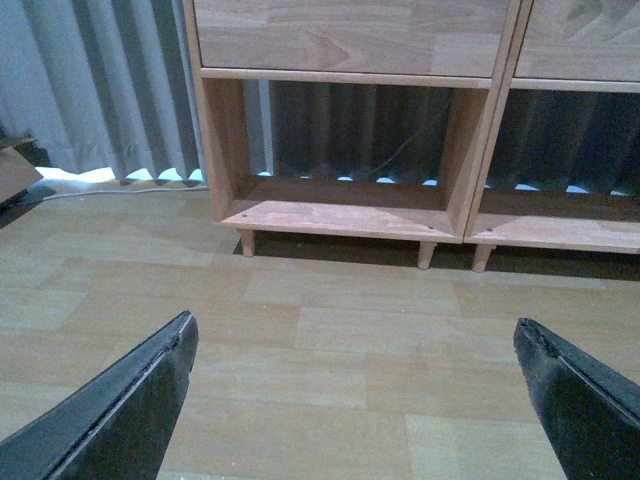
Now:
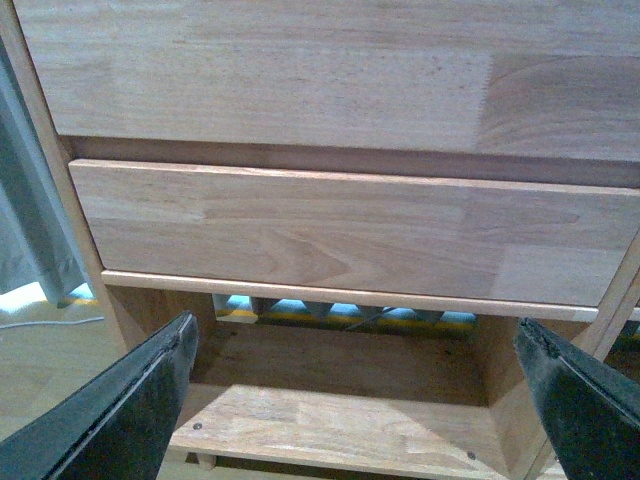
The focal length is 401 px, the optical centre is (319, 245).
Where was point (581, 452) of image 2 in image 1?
on the gripper
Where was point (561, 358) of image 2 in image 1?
on the gripper
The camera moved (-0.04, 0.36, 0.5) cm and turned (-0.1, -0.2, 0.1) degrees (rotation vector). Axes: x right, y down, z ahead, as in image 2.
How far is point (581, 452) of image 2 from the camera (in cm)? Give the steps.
Same point in image 1: it moves with the camera, so can't triangulate
Depth ≈ 8.0 cm
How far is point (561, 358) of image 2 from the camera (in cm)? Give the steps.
Same point in image 1: it moves with the camera, so can't triangulate
Depth ≈ 8.4 cm
